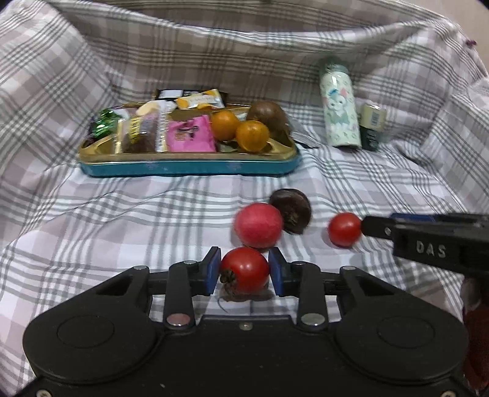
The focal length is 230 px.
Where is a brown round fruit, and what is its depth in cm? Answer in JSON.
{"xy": [266, 114], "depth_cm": 29.4}
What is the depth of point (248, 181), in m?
0.264
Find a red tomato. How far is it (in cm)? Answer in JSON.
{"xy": [244, 269], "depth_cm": 13.5}
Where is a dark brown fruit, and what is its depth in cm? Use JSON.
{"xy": [292, 209], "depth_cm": 20.1}
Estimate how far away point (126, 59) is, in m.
0.328
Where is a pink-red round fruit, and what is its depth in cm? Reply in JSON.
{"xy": [258, 224], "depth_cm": 17.7}
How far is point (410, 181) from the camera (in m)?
0.321
